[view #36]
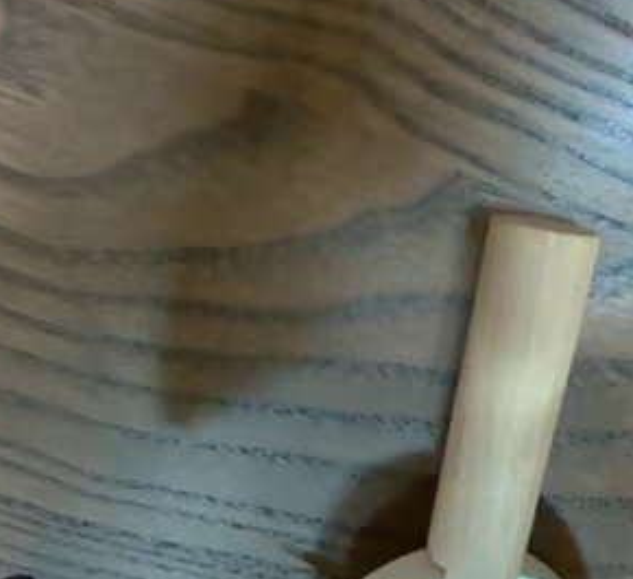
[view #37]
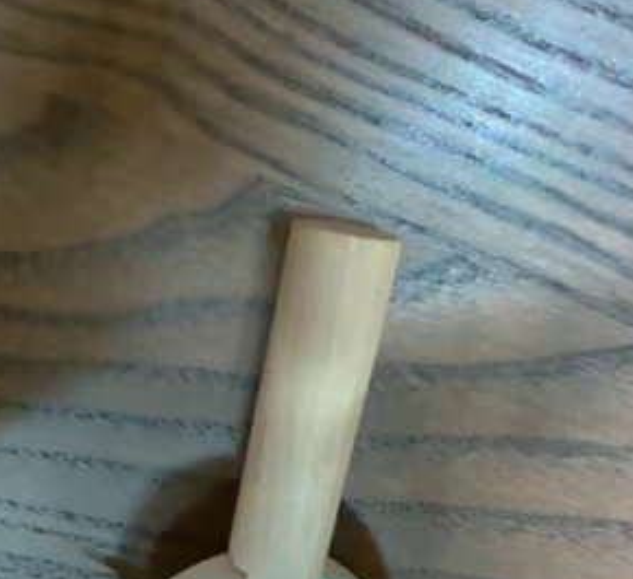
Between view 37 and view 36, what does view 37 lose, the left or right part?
left
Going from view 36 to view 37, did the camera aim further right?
yes
